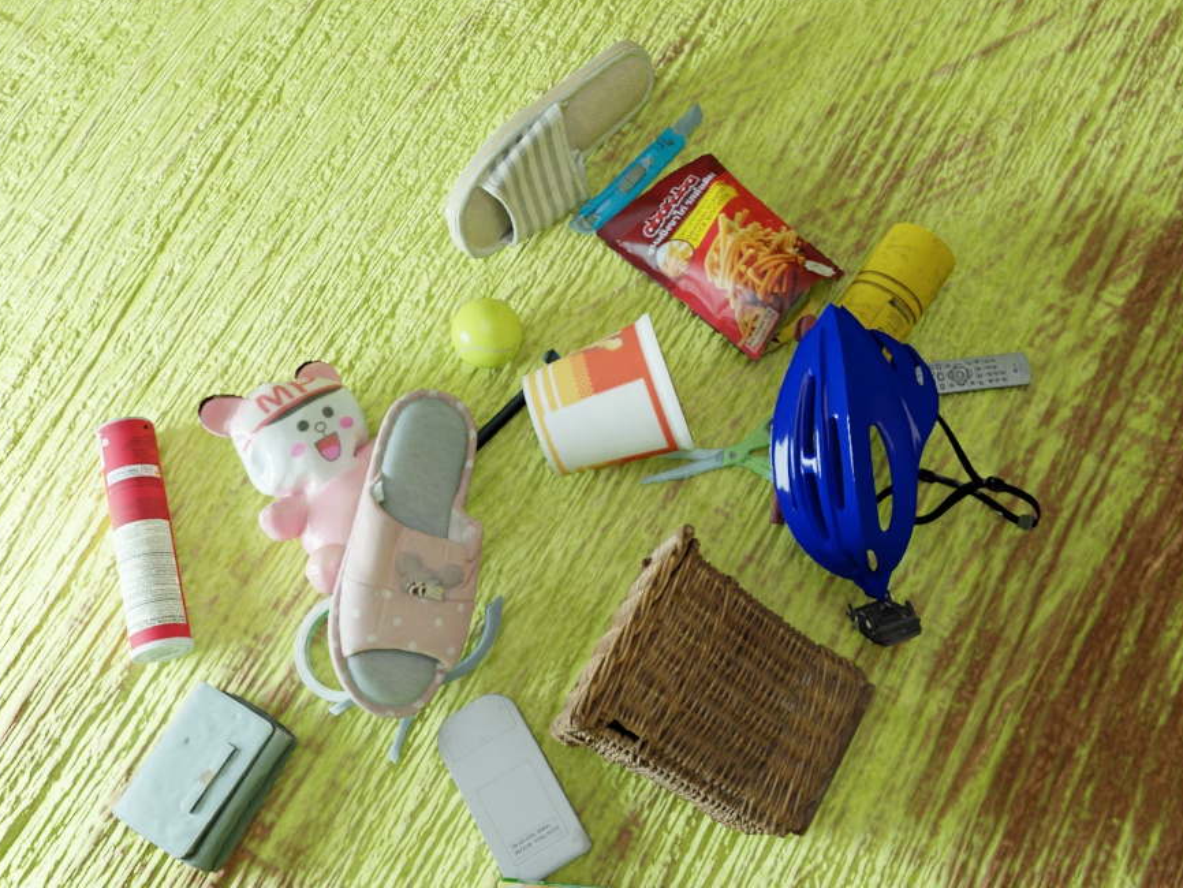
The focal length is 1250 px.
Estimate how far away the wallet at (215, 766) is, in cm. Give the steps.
Edge pixels: (252, 704), (161, 849)
Actual span parallel to the image plane ≈ 14.1 cm
Apparent span = √((252 - 161)² + (849 - 704)²) = 171 px
Depth = focal length × actual span / apparent span = 1250 × 14.1 / 171 = 103.1 cm
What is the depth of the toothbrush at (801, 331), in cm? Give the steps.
Edge pixels: (806, 313), (774, 525)
Actual span parallel to the image plane ≈ 18.9 cm
Apparent span = √((806 - 774)² + (525 - 313)²) = 214 px
Depth = focal length × actual span / apparent span = 1250 × 18.9 / 214 = 110.4 cm
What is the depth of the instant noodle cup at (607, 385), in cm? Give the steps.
Edge pixels: (533, 429), (672, 380)
Actual span parallel to the image plane ≈ 12.8 cm
Apparent span = √((672 - 533)² + (429 - 380)²) = 147 px
Depth = focal length × actual span / apparent span = 1250 × 12.8 / 147 = 108.8 cm
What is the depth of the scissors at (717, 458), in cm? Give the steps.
Edge pixels: (642, 479), (771, 477)
Actual span parallel to the image plane ≈ 11.6 cm
Apparent span = √((771 - 642)² + (479 - 477)²) = 129 px
Depth = focal length × actual span / apparent span = 1250 × 11.6 / 129 = 112.4 cm
